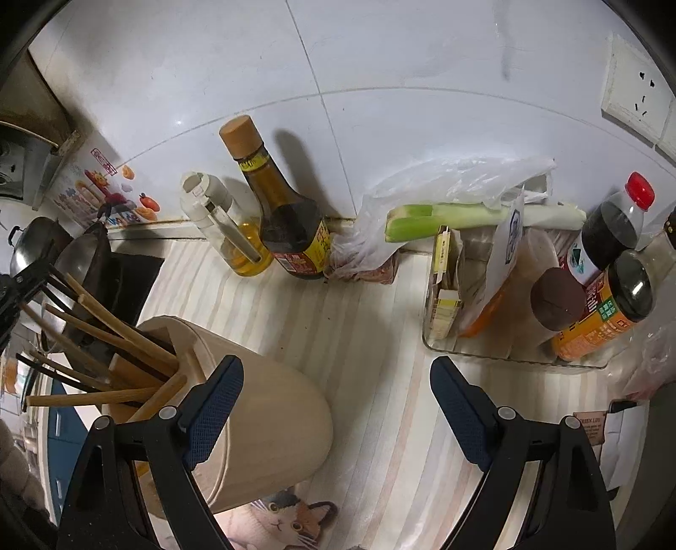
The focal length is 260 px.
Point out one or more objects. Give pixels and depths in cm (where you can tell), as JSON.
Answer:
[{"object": "leek", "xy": [465, 216], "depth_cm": 21.1}, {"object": "beige utensil holder", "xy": [271, 406], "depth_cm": 15.9}, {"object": "clear tray", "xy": [507, 356]}, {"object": "dark sauce bottle", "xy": [287, 212], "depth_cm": 27.7}, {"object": "oil dispenser", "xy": [228, 229], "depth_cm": 29.1}]

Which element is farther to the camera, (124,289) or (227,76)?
(124,289)

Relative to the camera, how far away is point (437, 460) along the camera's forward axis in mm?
233

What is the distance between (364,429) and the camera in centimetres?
27.0

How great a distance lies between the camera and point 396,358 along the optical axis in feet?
0.985

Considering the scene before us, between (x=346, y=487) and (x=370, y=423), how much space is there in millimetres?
86

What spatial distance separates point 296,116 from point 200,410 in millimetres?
260

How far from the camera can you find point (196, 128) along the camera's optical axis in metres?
0.246

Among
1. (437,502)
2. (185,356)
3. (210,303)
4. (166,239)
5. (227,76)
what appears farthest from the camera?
(166,239)

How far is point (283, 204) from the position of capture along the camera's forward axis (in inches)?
10.66

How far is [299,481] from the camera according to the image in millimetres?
230

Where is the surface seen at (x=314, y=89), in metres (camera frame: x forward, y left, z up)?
(0.187, 0.021, 0.181)

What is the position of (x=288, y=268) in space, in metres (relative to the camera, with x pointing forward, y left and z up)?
(0.353, 0.067, 0.027)

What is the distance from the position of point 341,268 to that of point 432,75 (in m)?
0.258

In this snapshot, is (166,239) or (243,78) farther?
(166,239)

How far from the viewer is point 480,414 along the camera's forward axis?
68mm

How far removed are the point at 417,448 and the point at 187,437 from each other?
0.265 meters

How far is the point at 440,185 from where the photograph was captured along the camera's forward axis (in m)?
0.223
